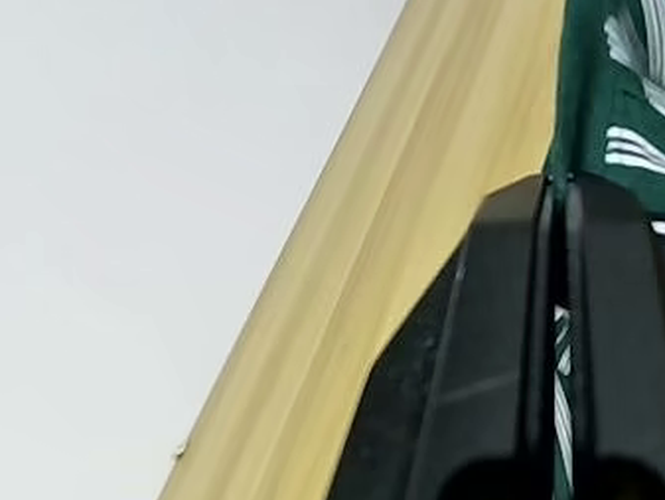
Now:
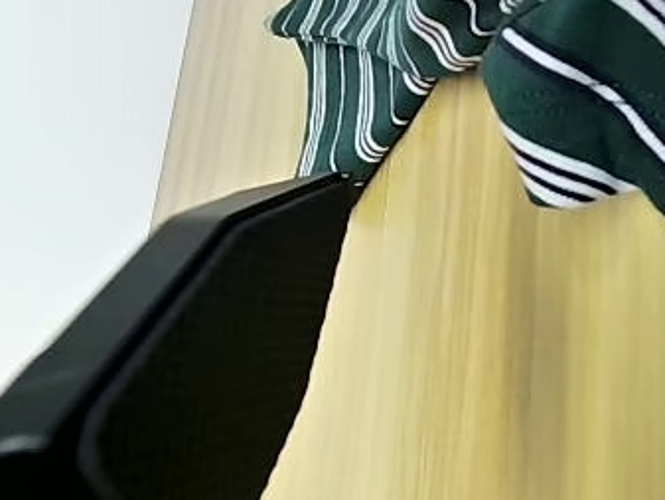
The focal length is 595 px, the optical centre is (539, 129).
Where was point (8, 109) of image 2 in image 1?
[132, 330]
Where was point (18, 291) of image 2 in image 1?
out of view
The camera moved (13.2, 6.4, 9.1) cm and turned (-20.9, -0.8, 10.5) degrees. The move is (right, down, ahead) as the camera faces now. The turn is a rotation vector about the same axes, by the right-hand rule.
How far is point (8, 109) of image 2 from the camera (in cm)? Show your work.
In image 1: (132, 330)
Lens distortion: small
Without the rotation = (132, 330) rotated by (20.9, 0.8, -10.5) degrees = (193, 170)
Disparity in x = 193 - 8 = 185 px
Pixels from centre = 193 - 539 = -346 px
Depth = (focal length * move right - pixels from centre * move ahead) / disparity = (595 * 13.2 - (-346) * 9.1) / 185 = (7854 - (-3148.6)) / 185 = 11002.6 / 185 = 59.5 cm
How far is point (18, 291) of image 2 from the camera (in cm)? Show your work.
In image 1: out of view, so can't triangulate
Estimated depth ~ 58.2 cm
